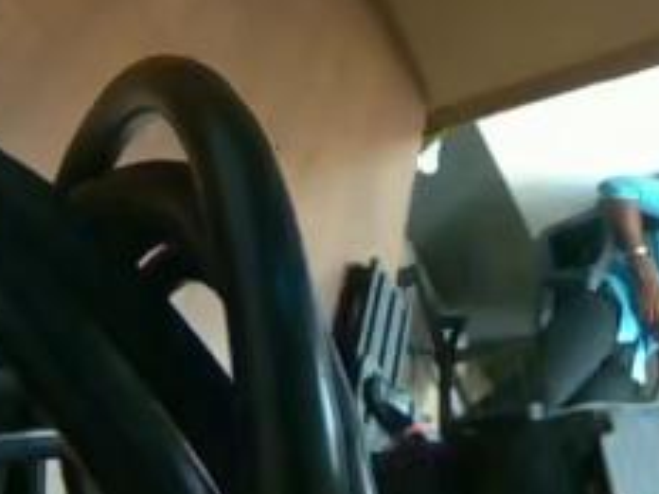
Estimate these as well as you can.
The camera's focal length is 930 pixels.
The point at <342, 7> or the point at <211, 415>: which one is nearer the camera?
The point at <211, 415>.

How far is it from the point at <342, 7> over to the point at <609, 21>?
25.8 centimetres.

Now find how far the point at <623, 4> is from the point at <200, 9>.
44.4 centimetres.

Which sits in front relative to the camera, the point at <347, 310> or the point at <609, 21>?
The point at <347, 310>.

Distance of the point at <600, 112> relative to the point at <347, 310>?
216.3 centimetres.

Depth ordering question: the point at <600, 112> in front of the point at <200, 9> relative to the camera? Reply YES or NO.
NO.

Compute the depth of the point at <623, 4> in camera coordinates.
84.7 centimetres.

